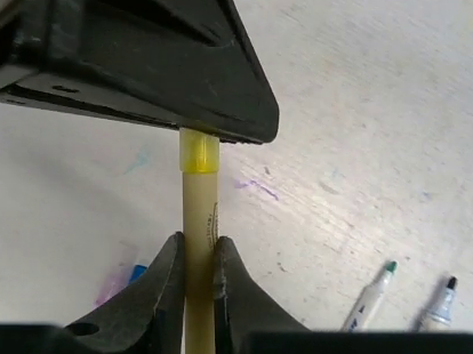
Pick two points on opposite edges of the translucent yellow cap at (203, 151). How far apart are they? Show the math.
Physical size ~ 1.2 cm
Edge pixels: (179, 151), (218, 151)
Size in the image = 218 - 179 = 39 px
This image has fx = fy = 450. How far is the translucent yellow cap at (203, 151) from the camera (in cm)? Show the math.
Distance = focal length * physical size / size in the image = 450 * 1.2 / 39 = 13.8 cm
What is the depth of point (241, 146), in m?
0.267
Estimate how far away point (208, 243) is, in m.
0.138
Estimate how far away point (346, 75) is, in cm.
27.0
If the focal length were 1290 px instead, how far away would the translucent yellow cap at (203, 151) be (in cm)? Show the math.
Distance = focal length * physical size / size in the image = 1290 * 1.2 / 39 = 39.7 cm
